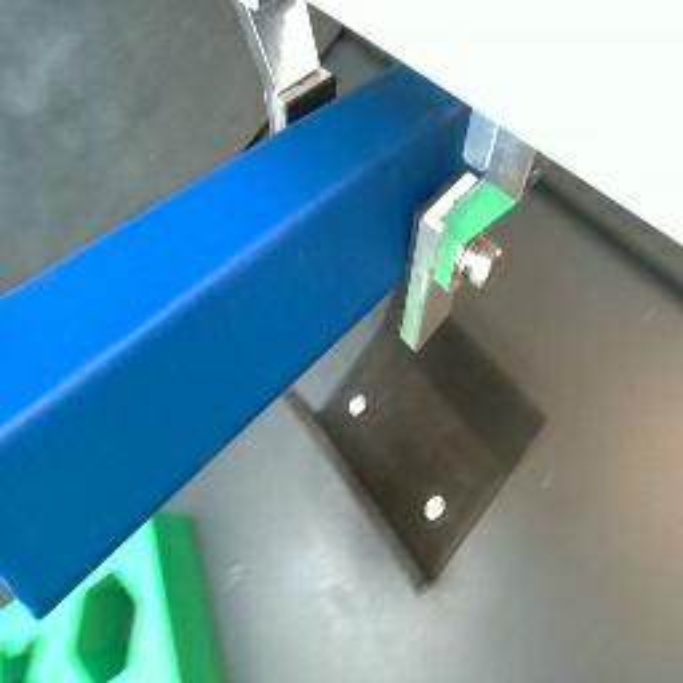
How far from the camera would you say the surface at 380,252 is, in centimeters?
12.6 centimeters

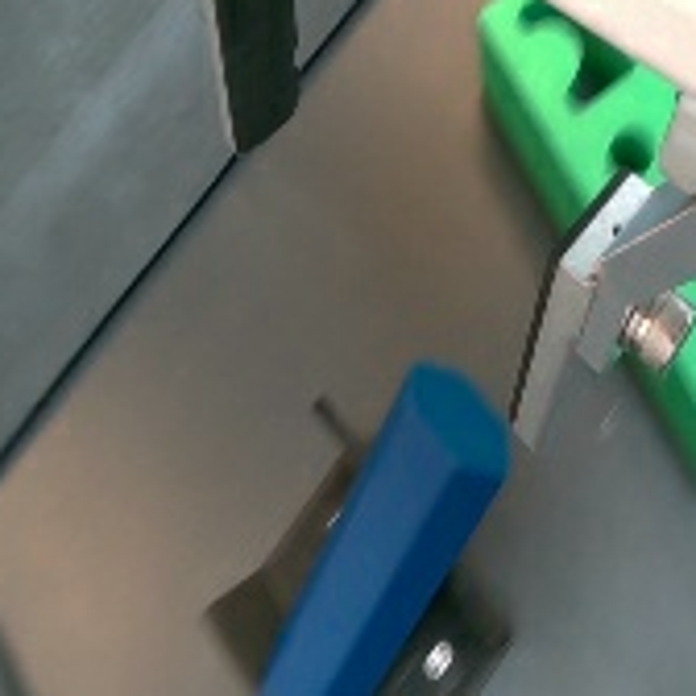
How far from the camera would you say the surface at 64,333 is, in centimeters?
42.5 centimeters

